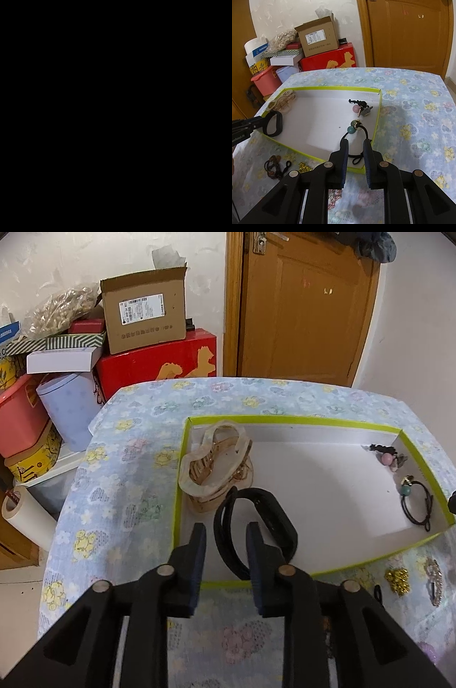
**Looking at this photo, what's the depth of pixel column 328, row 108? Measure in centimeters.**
Roughly 24.4 cm from the viewpoint.

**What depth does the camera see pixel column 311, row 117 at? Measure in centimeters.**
I'd say 23.6 cm.

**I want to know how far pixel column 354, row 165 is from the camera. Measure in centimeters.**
About 14.8 cm.

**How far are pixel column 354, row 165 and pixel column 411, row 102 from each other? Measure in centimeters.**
Somewhere around 17.1 cm.

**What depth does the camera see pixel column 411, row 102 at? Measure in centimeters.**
About 20.6 cm from the camera.

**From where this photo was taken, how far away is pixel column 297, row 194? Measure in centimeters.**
I'd estimate 5.2 cm.

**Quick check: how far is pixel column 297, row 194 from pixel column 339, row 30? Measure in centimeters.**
Roughly 93.8 cm.

